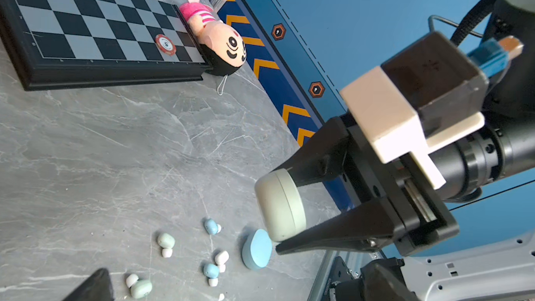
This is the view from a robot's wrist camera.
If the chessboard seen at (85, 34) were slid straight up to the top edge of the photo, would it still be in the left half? yes
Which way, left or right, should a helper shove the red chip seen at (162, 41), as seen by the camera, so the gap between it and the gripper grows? left
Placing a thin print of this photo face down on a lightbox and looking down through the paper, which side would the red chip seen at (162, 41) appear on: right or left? right
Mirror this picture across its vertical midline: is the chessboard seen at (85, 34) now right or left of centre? right
